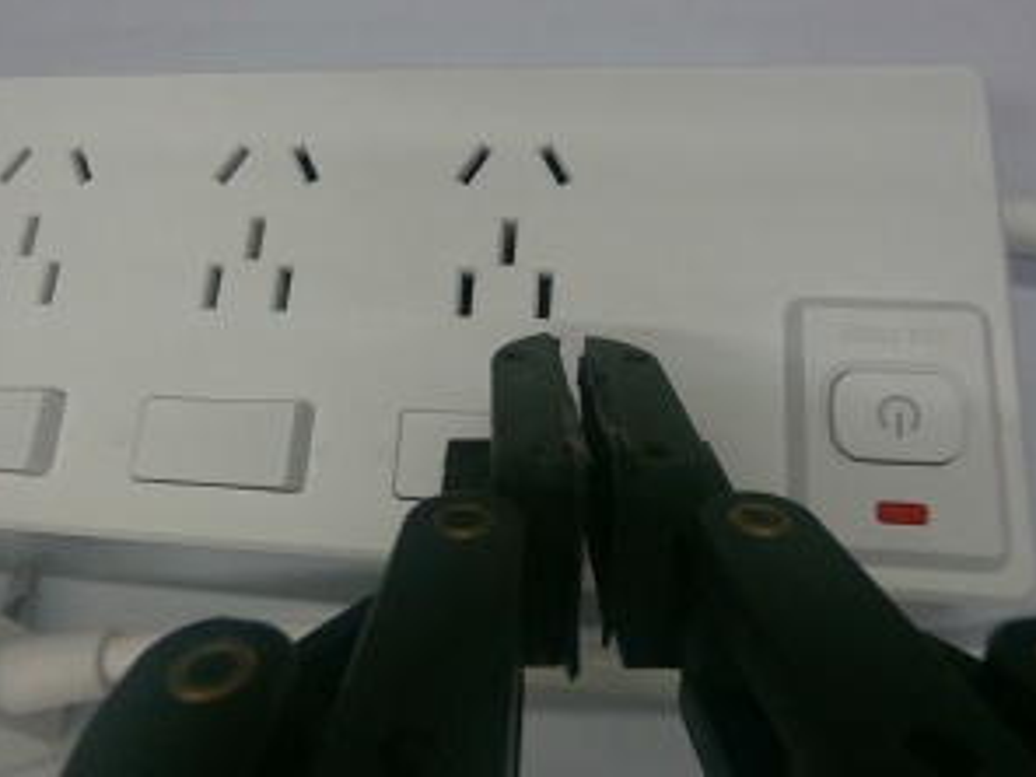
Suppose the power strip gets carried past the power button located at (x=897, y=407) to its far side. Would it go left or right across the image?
Right.

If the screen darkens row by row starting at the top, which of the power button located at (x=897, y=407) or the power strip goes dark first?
The power strip.

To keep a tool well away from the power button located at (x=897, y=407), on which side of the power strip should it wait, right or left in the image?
Left.

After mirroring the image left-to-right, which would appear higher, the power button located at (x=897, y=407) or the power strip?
The power strip.

